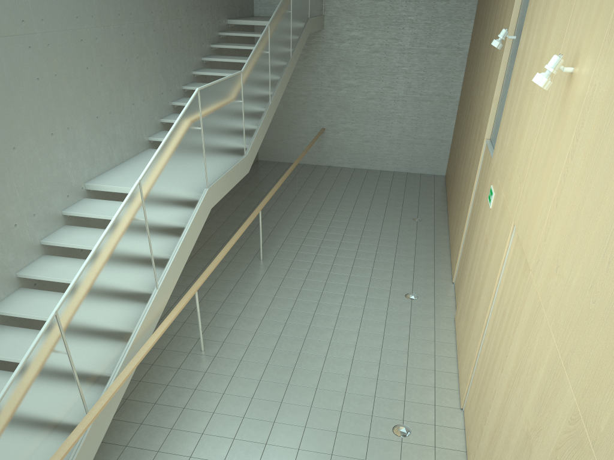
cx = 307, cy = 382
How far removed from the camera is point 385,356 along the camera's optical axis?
6173 millimetres

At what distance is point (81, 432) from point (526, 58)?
496 cm

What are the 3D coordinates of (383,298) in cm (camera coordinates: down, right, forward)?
(-121, 110, 734)

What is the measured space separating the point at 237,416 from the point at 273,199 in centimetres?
680

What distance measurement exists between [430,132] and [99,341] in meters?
10.6

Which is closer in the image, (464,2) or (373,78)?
(464,2)

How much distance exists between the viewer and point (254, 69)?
6.95m

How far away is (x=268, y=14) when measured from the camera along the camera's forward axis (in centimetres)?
1111

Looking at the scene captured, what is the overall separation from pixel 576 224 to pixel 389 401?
3.06 m

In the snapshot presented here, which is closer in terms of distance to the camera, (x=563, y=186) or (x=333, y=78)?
(x=563, y=186)

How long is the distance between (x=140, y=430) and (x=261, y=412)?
1.21 metres

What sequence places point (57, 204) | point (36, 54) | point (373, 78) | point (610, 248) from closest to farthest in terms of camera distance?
point (610, 248) → point (36, 54) → point (57, 204) → point (373, 78)

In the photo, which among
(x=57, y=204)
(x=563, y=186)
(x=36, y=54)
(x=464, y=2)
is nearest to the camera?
(x=563, y=186)

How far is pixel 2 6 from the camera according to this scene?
459 centimetres

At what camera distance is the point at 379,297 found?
7.36 m

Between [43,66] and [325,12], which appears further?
[325,12]

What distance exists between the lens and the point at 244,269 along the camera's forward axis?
7974 mm

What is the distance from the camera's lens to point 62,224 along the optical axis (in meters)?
5.82

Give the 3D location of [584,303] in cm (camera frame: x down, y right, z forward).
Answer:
(-37, 131, 240)

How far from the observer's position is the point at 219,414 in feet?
17.2

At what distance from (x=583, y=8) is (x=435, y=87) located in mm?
9375

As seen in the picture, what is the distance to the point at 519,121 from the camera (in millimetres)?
4495

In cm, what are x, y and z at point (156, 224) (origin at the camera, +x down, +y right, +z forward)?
(-148, -142, 479)
